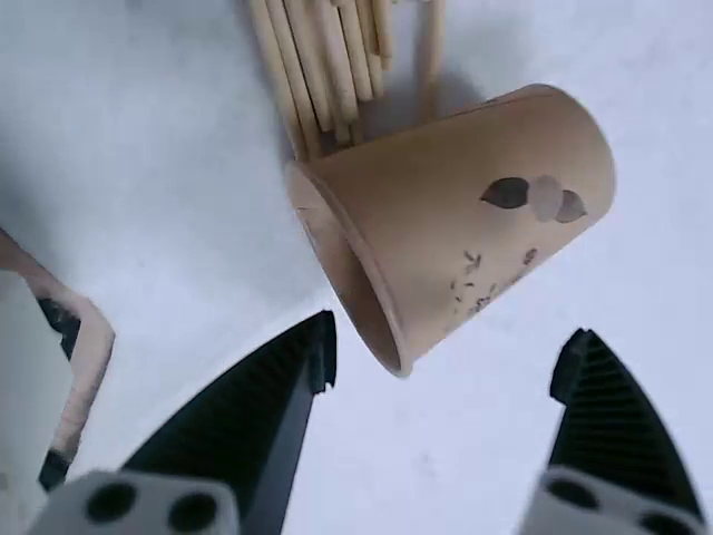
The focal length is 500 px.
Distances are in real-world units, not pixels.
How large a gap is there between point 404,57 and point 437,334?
0.103 m

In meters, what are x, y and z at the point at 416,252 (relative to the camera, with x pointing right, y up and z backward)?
(0.017, 0.001, -0.129)

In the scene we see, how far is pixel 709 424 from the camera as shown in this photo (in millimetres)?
352

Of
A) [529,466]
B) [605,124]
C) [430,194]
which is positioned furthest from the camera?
[529,466]

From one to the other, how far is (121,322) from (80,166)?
0.058 m

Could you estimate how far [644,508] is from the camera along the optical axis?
73 millimetres

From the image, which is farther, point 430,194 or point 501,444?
point 501,444

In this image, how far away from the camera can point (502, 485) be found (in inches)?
11.75

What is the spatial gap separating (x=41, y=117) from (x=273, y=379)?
113 mm

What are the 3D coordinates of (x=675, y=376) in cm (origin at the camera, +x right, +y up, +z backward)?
(20.2, -7.4, -31.7)

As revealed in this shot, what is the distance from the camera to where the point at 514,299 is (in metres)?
0.248

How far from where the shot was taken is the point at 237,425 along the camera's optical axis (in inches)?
3.68

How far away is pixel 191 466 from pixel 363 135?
0.130 meters

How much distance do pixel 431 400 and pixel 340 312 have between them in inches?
2.98

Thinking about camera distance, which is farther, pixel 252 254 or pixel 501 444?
pixel 501 444

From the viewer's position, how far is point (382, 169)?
5.26 inches

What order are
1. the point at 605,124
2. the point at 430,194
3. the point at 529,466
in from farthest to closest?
the point at 529,466 > the point at 605,124 > the point at 430,194

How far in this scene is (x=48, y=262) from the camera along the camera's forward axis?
6.68 inches

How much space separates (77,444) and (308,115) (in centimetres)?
15.4

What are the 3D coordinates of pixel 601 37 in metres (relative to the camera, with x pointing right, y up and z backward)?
(0.103, 0.091, -0.210)

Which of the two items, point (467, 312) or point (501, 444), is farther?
point (501, 444)

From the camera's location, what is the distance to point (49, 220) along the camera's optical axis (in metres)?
0.165

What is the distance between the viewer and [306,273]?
20.4 cm
